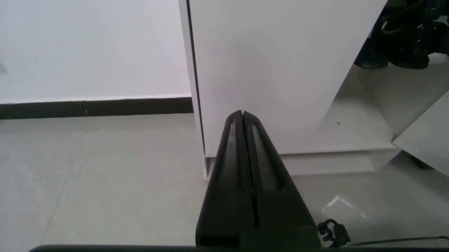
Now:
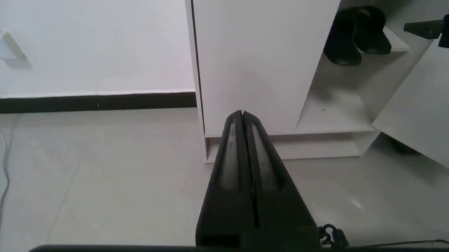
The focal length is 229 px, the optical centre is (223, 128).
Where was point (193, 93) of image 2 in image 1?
[190, 97]
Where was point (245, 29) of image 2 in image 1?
[256, 44]
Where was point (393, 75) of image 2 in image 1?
[428, 92]
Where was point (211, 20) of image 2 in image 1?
[212, 33]
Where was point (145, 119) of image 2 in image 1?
[138, 127]
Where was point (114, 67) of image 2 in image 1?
[101, 71]
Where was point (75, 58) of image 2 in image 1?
[55, 60]
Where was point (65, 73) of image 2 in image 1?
[45, 77]
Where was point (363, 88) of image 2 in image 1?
[385, 100]
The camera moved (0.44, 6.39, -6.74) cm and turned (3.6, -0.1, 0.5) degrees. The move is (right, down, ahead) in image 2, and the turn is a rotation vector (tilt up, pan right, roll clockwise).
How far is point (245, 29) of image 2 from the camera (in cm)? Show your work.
Same point in image 1: (256, 44)
Lens distortion: small
With the camera's turn undone = (256, 44) rotated by (-3.6, 0.1, -0.5) degrees = (255, 60)
Shift in y = 60 − 29 = 31 px
Pixels from centre = 60 − 128 = -68 px
Depth = (focal length × move down − pixels from centre × move ahead) / shift = (229 × 6.39 − (-68) × (-6.74)) / 31 = (1463.31 − 458.32) / 31 = 1004.99 / 31 = 32.4 cm
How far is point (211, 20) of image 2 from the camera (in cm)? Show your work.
Same point in image 1: (212, 33)
Lens distortion: small
With the camera's turn undone = (212, 33) rotated by (-3.6, 0.1, -0.5) degrees = (212, 50)
Shift in y = 50 − 20 = 30 px
Pixels from centre = 50 − 128 = -78 px
Depth = (focal length × move down − pixels from centre × move ahead) / shift = (229 × 6.39 − (-78) × (-6.74)) / 30 = (1463.31 − 525.72) / 30 = 937.59 / 30 = 31.3 cm
